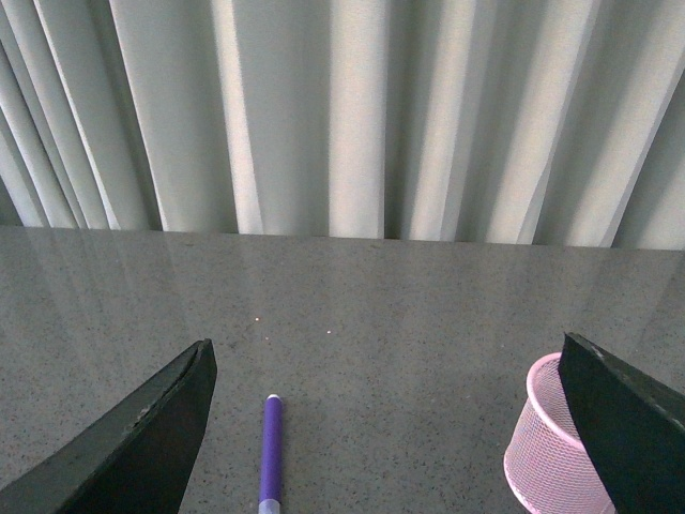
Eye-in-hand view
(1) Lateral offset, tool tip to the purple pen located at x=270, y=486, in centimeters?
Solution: left 6.3
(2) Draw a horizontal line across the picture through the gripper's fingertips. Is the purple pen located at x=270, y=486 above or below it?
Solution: below
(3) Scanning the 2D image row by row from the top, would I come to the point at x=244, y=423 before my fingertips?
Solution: nope
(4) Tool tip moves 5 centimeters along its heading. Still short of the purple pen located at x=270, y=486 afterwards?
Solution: yep
